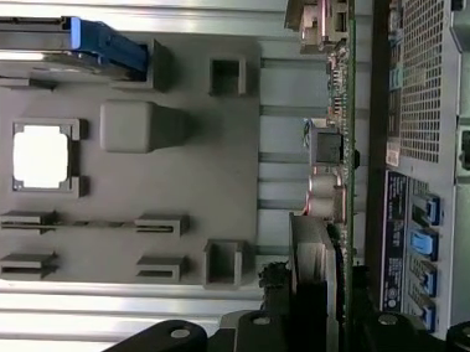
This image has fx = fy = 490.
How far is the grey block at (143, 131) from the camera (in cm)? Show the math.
Actual span ~ 2.8 cm
Opposite edges: (143, 101), (143, 153)
Span in the image = 153 - 101 = 52 px
Distance = focal length * actual span / span in the image = 490 * 2.8 / 52 = 26.4 cm
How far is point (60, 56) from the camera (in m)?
0.261
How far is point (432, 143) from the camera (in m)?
0.286
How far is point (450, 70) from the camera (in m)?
0.257
